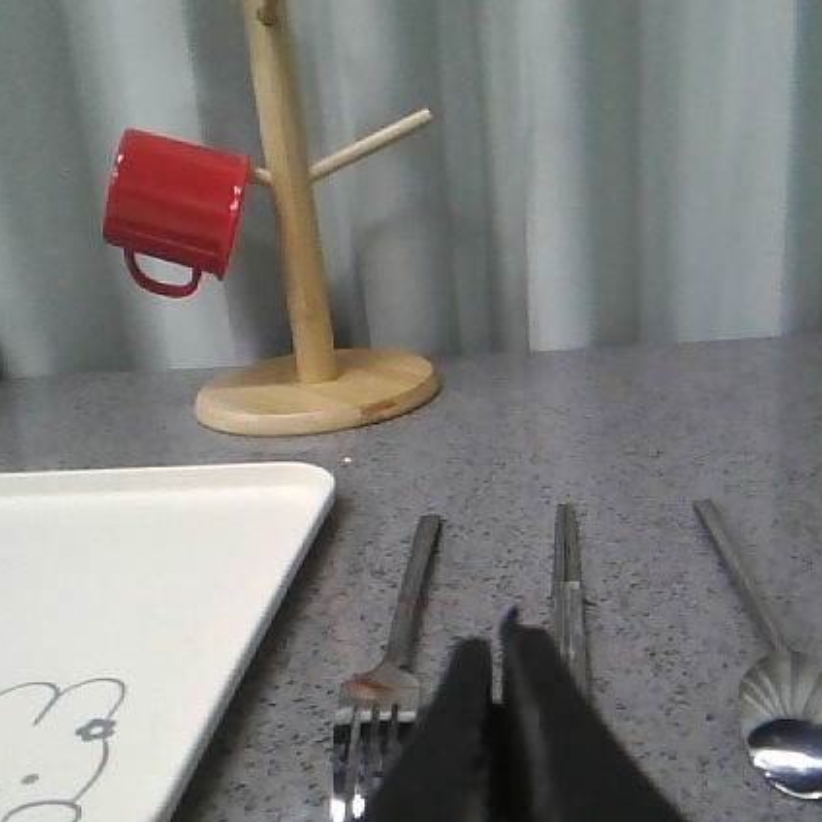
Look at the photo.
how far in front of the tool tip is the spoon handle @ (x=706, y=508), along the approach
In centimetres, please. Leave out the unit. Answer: 27.4
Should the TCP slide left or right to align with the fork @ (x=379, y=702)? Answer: left
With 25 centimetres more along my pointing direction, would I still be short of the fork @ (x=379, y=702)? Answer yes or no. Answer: no
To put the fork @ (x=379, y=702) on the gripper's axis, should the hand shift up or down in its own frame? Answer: down
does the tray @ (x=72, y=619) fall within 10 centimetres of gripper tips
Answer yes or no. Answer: no
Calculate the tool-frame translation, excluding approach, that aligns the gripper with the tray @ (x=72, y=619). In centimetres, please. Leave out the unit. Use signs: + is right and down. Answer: (-15.6, 11.4)
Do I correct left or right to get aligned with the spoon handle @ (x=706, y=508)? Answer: right
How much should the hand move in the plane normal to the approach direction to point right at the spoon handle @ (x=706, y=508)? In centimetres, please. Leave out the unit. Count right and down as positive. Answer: (8.9, 9.8)
